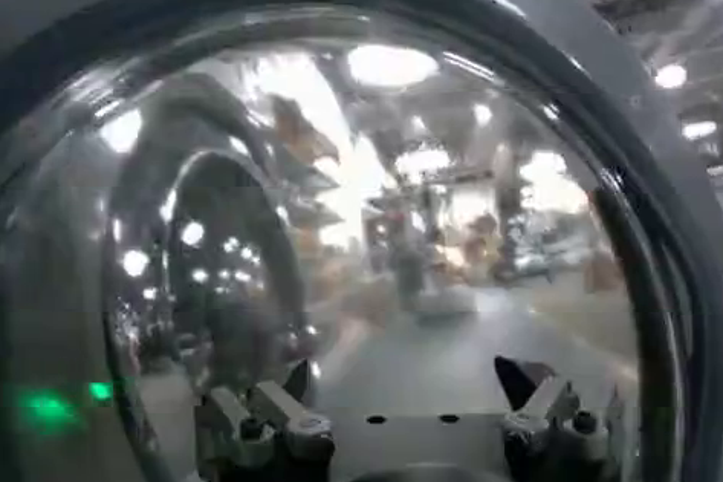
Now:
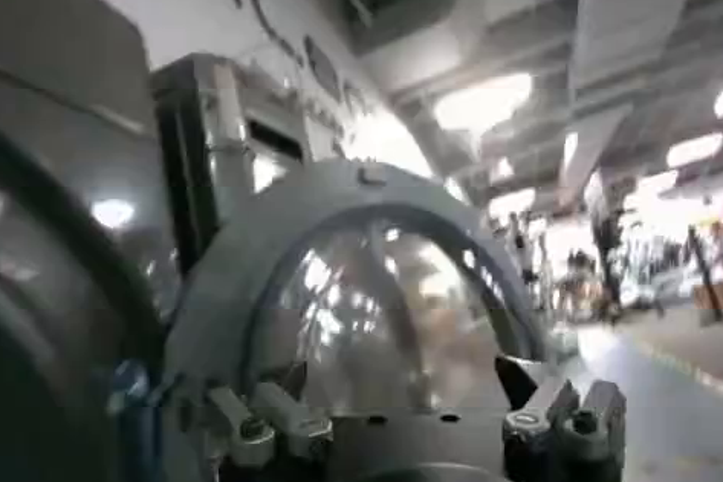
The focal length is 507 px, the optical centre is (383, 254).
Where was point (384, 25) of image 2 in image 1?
out of view
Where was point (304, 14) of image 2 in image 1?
out of view
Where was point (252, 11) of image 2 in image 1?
out of view
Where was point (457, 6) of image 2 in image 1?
out of view
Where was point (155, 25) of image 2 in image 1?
out of view
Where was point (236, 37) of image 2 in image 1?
out of view
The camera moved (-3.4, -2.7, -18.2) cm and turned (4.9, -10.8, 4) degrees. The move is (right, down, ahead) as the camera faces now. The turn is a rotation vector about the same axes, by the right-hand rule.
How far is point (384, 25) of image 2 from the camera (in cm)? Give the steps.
Match in image 1: out of view, so can't triangulate
Estimated depth ≈ 548.8 cm
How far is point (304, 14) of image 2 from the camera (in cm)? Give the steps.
Match in image 1: out of view, so can't triangulate
Estimated depth ≈ 402.2 cm
